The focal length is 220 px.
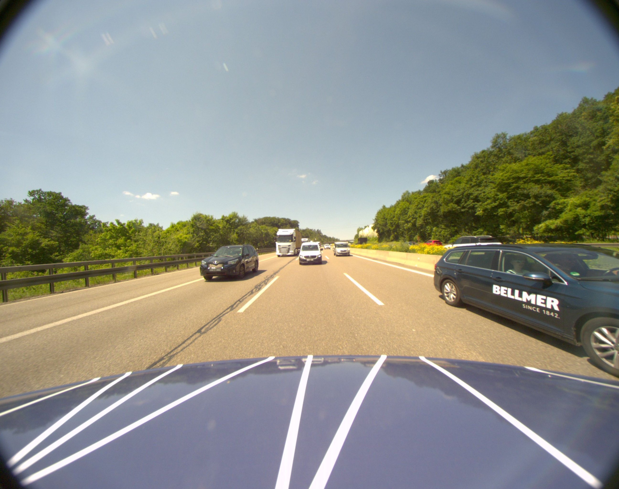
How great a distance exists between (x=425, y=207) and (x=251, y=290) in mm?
57771

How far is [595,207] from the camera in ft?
73.3

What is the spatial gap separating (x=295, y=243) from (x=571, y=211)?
108 ft

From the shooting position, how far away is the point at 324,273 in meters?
12.7

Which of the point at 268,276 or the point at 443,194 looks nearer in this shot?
the point at 268,276

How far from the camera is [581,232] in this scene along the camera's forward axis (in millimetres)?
23449

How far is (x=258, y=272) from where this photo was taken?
13.6 meters

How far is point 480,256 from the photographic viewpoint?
4.52 metres

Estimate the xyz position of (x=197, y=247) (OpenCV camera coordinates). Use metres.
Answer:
(-14.88, 0.00, 28.58)

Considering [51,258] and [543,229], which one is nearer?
[543,229]

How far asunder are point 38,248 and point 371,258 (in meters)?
57.8

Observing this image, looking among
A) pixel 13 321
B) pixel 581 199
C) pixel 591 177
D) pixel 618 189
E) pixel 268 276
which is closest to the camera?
pixel 13 321

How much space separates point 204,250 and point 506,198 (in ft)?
155

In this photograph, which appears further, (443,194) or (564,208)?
(443,194)

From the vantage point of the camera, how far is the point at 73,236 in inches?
2048

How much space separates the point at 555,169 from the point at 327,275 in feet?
117

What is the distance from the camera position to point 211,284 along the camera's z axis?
10101 mm

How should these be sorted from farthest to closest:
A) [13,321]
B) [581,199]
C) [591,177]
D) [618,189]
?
[591,177] → [581,199] → [618,189] → [13,321]

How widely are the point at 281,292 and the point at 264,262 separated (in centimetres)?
1423

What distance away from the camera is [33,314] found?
5989 millimetres

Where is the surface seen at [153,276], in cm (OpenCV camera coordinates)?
(-1010, 189, 1395)

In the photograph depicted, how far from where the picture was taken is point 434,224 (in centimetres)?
5091

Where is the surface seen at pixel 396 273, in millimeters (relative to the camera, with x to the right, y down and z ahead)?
(4447, 1401, 11278)
